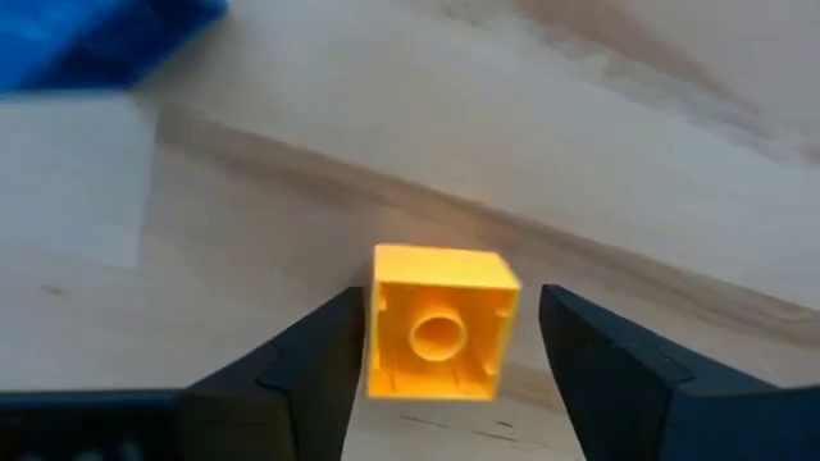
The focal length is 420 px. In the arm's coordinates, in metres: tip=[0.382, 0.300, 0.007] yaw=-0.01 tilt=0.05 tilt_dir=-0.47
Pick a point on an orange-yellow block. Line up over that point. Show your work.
Orange-yellow block: at (445, 290)
Where the gripper would land: (456, 302)
Gap right in the image ~ -0.005 m
Gap up in the image ~ 0.013 m
Image right, in the arm's axes = (cos(yaw), sin(yaw)) = (cos(-0.01), sin(-0.01)) = (1.000, -0.010)
Image up, in the arm's axes = (-sin(yaw), cos(yaw)) = (0.010, 1.000)
Move = gap right * image right + gap up * image up = -0.005 * (1.000, -0.010) + 0.013 * (0.010, 1.000) = (-0.005, 0.013) m
New position = tip + move = (0.382, 0.300) + (-0.005, 0.013) = (0.377, 0.313) m
Length of the move = sqrt((-0.005)**2 + 0.013**2) = 0.014 m
Already lined up (within 0.02 m)? 0.014 < 0.02, so yes
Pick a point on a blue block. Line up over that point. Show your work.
Blue block: at (78, 44)
Where the gripper would land: (456, 302)
Gap right in the image ~ -0.063 m
Gap up in the image ~ 0.061 m
Image right, in the arm's axes = (cos(yaw), sin(yaw)) = (cos(-0.01), sin(-0.01)) = (1.000, -0.010)
Image up, in the arm's axes = (-sin(yaw), cos(yaw)) = (0.010, 1.000)
Move = gap right * image right + gap up * image up = -0.063 * (1.000, -0.010) + 0.061 * (0.010, 1.000) = (-0.062, 0.062) m
New position = tip + move = (0.382, 0.300) + (-0.062, 0.062) = (0.320, 0.362) m
Length of the move = sqrt((-0.062)**2 + 0.062**2) = 0.088 m
Already lined up (within 0.02 m)? 0.088 >= 0.02, so no
